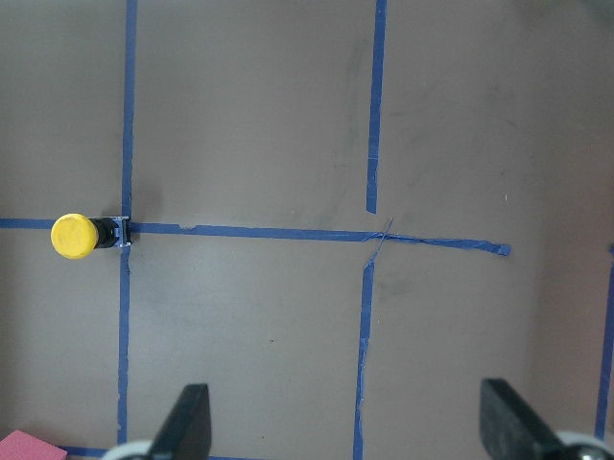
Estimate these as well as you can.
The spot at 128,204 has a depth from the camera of 0.44 m.
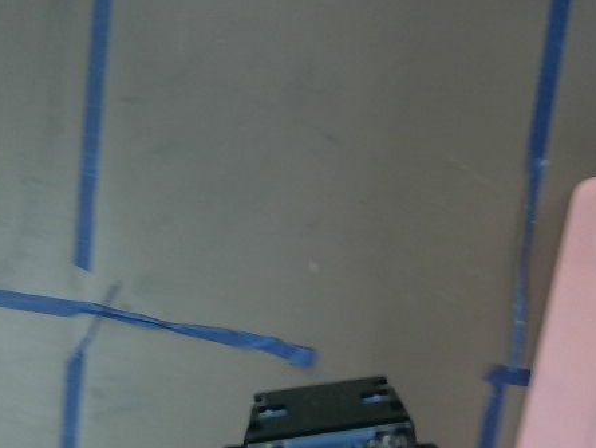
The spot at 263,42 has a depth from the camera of 0.33 m.
